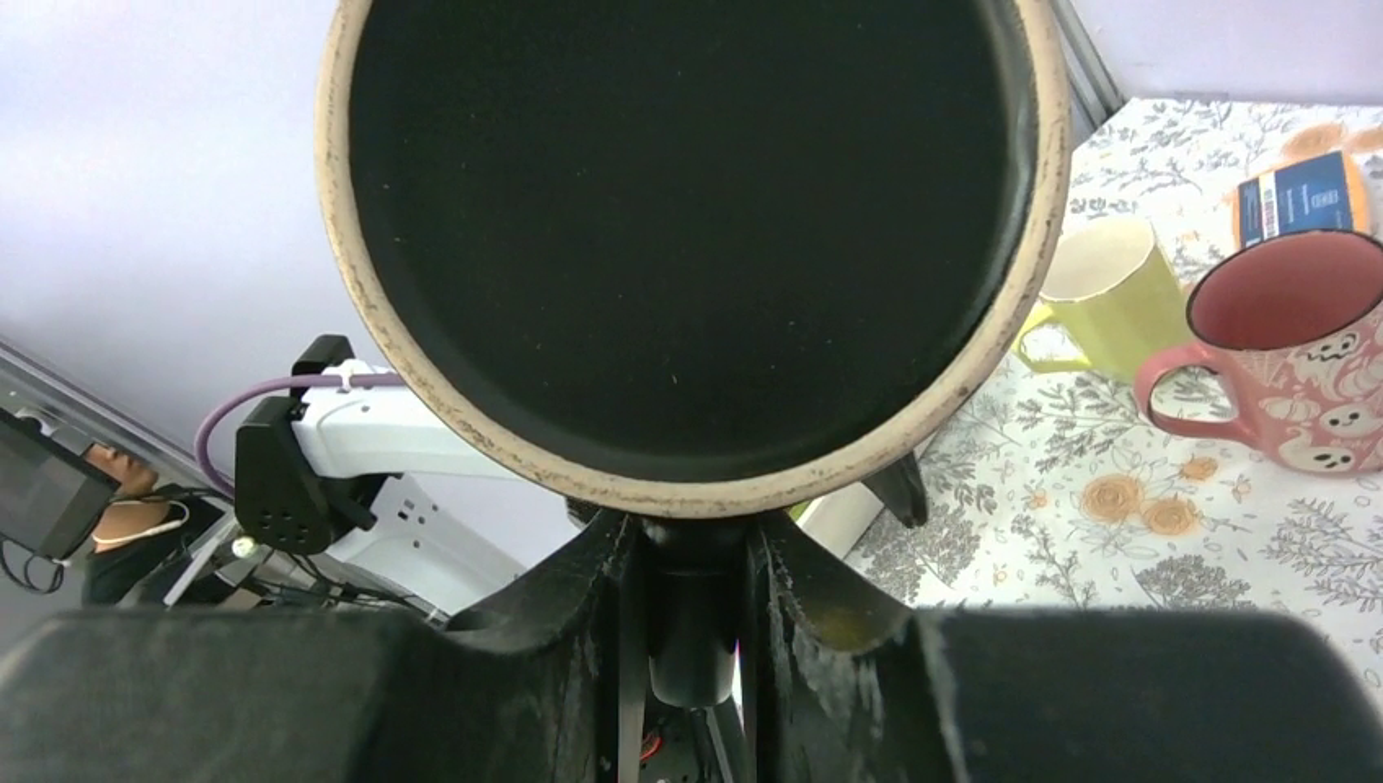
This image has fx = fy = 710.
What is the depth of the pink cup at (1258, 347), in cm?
41.7
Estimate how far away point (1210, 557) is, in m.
0.422
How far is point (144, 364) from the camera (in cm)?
73.3
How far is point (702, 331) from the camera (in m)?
0.088
